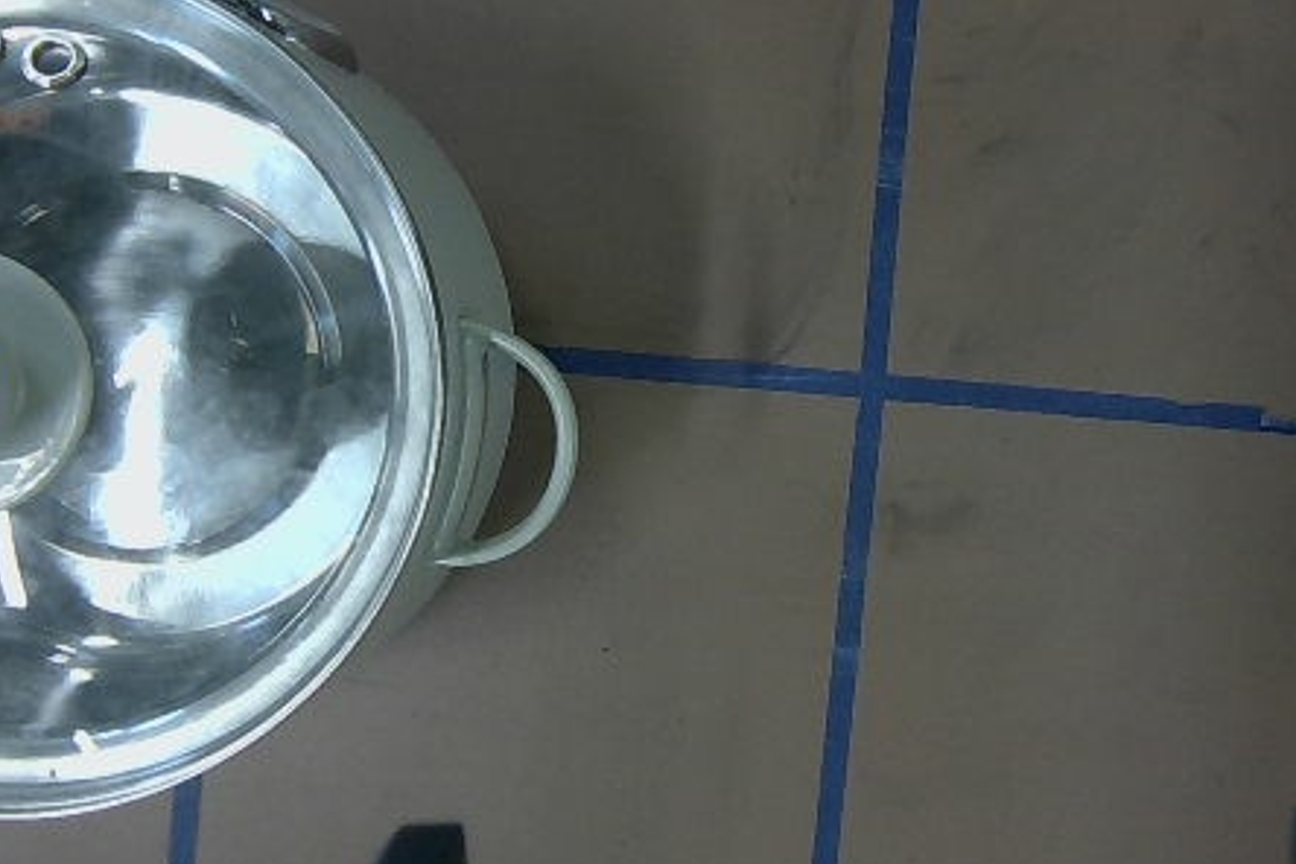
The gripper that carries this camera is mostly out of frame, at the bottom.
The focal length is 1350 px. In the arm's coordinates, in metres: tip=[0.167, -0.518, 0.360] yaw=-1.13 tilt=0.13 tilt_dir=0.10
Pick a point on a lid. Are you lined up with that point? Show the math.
Lid: at (135, 360)
Going straight down, the gripper lands at: (764, 522)
Gap right in the picture ≈ -0.187 m
Gap up in the picture ≈ 0.064 m
Picture right, in the arm's axes = (cos(yaw), sin(yaw)) = (cos(-1.13), sin(-1.13)) = (0.427, -0.904)
Picture up, in the arm's axes = (-sin(yaw), cos(yaw)) = (0.904, 0.427)
Move = gap right × picture right + gap up × picture up = -0.187 × (0.427, -0.904) + 0.064 × (0.904, 0.427) = (-0.022, 0.196) m
New position = tip + move = (0.167, -0.518) + (-0.022, 0.196) = (0.145, -0.322) m
Distance to move = √((-0.022)² + 0.196²) = 0.197 m
Lined up (within 0.02 m)? 0.197 ≥ 0.02, so no
